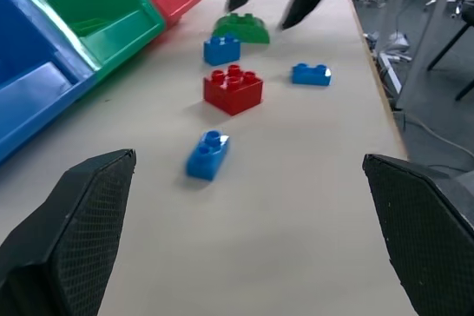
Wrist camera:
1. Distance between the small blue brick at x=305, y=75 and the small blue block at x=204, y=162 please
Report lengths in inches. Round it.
6 inches
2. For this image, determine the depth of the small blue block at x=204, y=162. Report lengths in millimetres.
185 millimetres, roughly.
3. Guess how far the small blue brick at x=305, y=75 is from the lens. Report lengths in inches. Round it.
11 inches, roughly.
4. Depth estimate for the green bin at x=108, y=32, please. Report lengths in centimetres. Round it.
Estimated at 25 centimetres.
